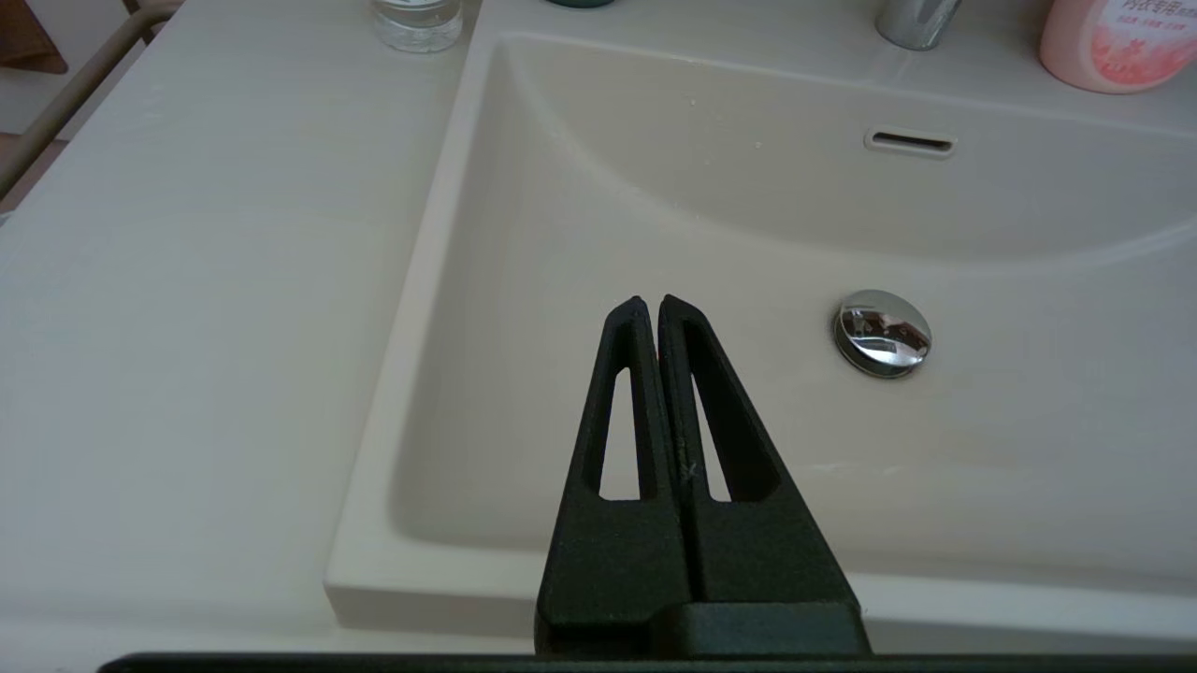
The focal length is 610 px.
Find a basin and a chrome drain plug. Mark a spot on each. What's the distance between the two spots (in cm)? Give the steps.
Basin: at (716, 157), depth ≈ 44.4 cm
Chrome drain plug: at (879, 325), depth ≈ 44.0 cm
Offset across the image ≈ 17.1 cm
Depth offset = 44.4 - 44.0 = 0.4 cm
Distance = √(offset across the image² + depth offset²) = √(17.1² + 0.4²) = 17.1 cm
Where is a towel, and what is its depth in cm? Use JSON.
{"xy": [19, 54], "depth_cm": 57.8}
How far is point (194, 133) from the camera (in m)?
0.396
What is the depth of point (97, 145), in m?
0.381
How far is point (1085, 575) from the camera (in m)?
0.353
